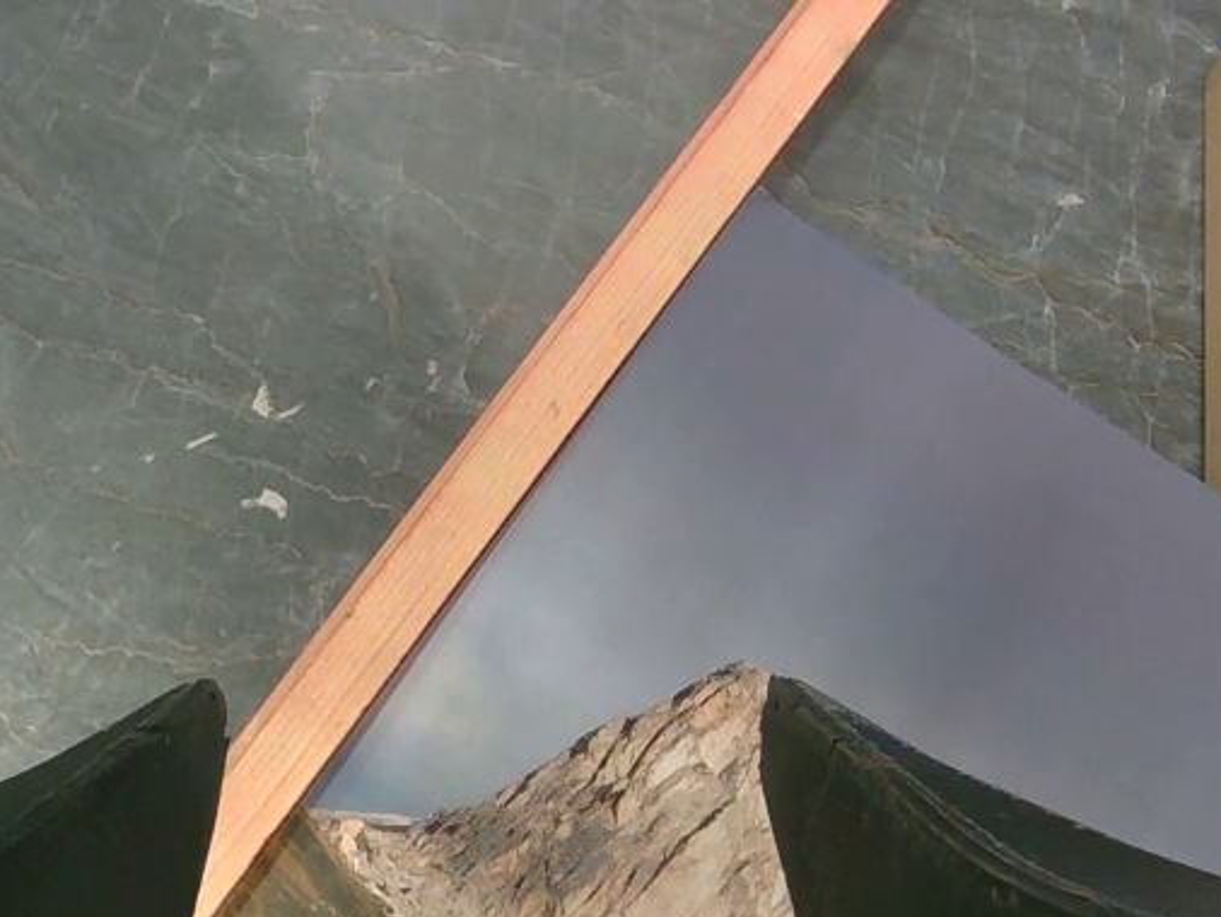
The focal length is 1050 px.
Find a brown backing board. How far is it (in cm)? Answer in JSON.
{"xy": [293, 737], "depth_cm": 22.4}
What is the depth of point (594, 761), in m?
0.233
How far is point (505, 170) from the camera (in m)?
0.267
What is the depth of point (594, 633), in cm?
23.6
